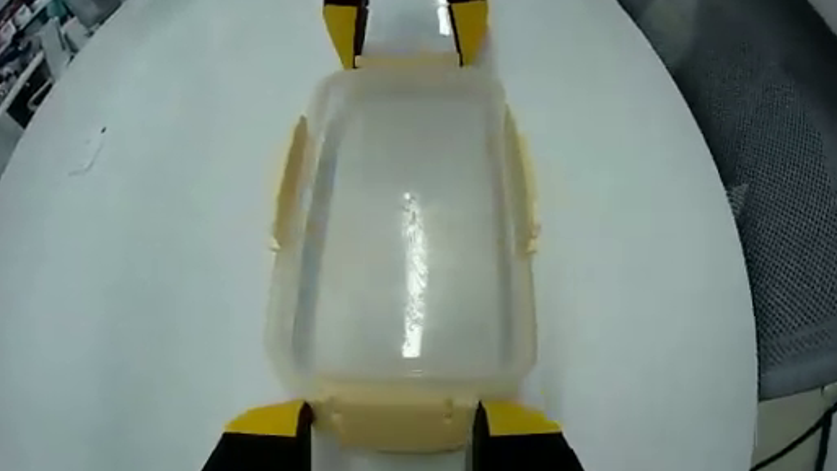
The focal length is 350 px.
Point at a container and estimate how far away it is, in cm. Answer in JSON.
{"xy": [401, 303], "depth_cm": 15.2}
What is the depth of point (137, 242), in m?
0.203
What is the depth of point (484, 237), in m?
0.161
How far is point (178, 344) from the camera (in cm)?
16.8
